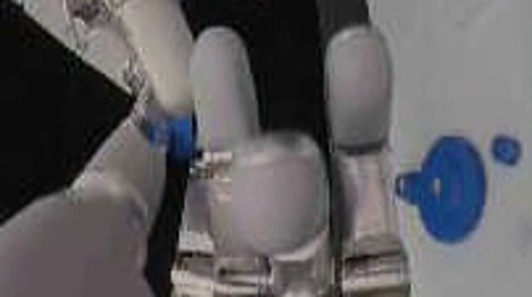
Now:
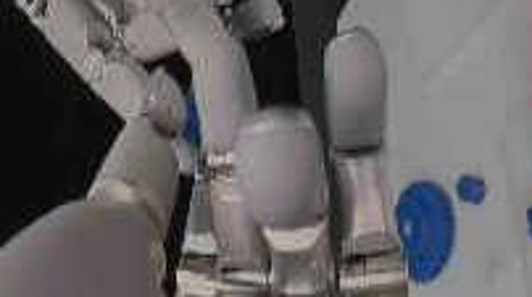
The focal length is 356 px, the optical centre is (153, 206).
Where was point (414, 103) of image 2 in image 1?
[446, 52]
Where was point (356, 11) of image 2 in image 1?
out of view
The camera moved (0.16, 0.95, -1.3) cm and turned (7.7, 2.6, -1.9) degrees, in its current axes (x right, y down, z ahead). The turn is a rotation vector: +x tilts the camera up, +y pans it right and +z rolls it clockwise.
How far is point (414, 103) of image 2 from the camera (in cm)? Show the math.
Match in image 1: (446, 52)
Lens distortion: too large to triangulate
Depth ≈ 23.1 cm
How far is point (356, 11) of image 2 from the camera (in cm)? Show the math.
Match in image 1: out of view, so can't triangulate
Depth ≈ 31.8 cm
